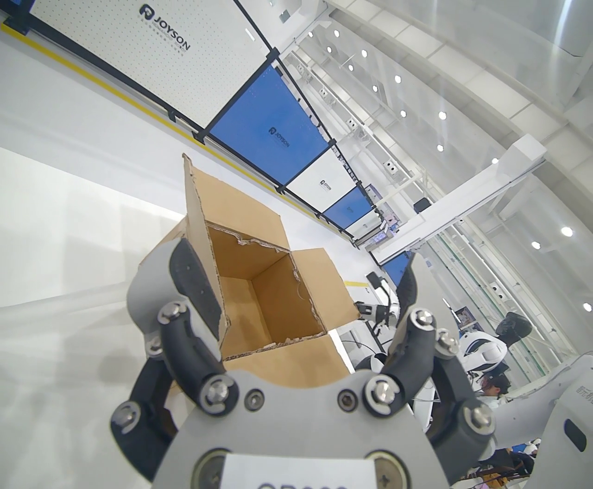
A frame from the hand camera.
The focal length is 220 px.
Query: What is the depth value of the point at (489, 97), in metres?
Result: ~4.185 m.
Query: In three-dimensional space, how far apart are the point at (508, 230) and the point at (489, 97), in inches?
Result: ~127.3 in.
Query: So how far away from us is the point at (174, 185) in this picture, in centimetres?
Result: ~164.1 cm.
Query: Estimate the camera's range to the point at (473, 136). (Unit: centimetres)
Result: ~484.9 cm.
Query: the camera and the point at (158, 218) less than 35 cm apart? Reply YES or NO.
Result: NO.
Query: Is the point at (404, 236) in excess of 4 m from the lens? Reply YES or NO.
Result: YES.
